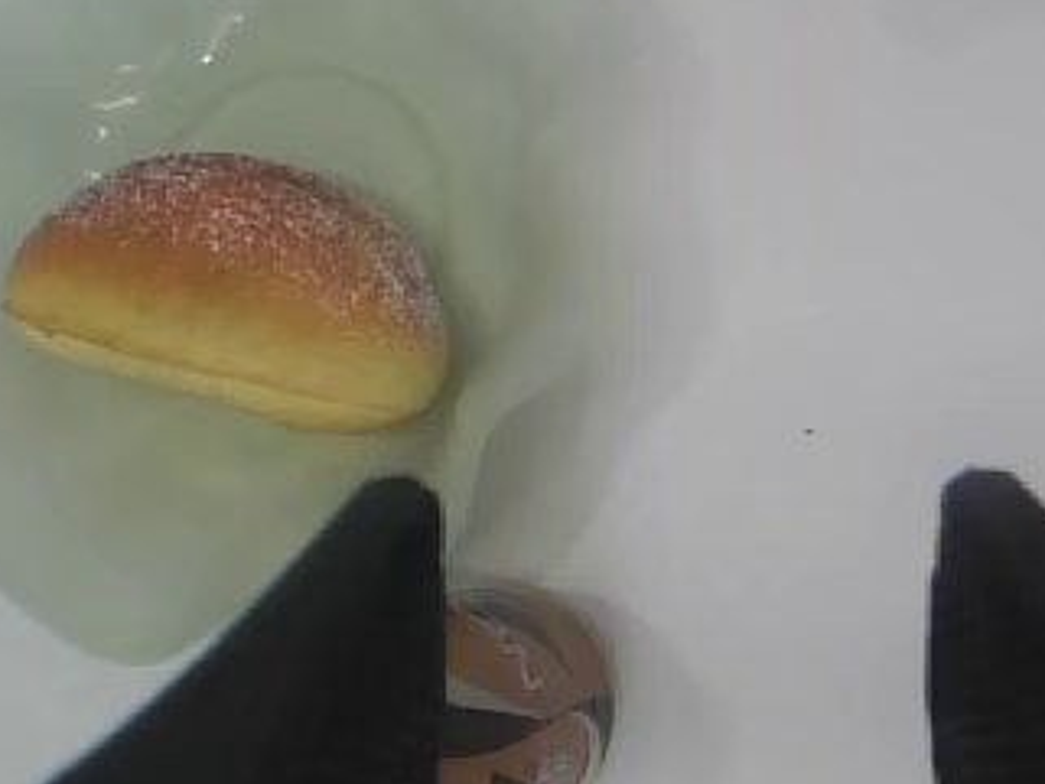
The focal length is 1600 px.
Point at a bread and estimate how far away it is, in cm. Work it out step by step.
Location: (229, 278)
Opposite edges: (41, 222), (447, 343)
Span in pixels = √((447 − 41)² + (343 − 222)²) = 424 px
Physical span ≈ 10.5 cm
Depth = focal length × physical span ÷ span in pixels = 1600 × 10.5 ÷ 424 = 39.6 cm
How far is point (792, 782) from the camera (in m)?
0.384
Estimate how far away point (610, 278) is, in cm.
42.1
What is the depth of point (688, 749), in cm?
39.2
